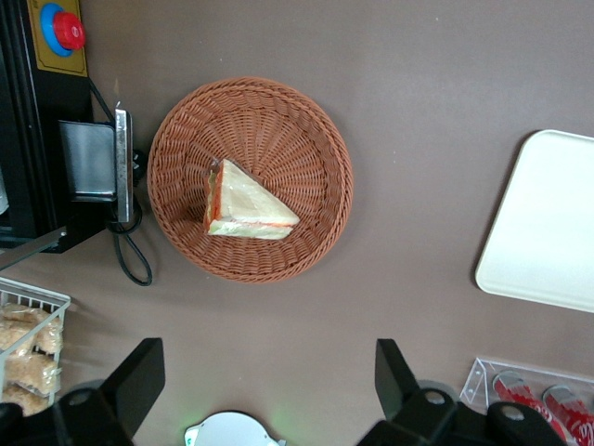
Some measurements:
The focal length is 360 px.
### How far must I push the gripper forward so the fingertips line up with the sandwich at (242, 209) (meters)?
0.311 m

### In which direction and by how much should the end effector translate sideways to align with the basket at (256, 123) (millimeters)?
left: 47 mm

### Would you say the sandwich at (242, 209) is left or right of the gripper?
left

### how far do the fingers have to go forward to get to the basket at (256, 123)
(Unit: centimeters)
38.1 cm

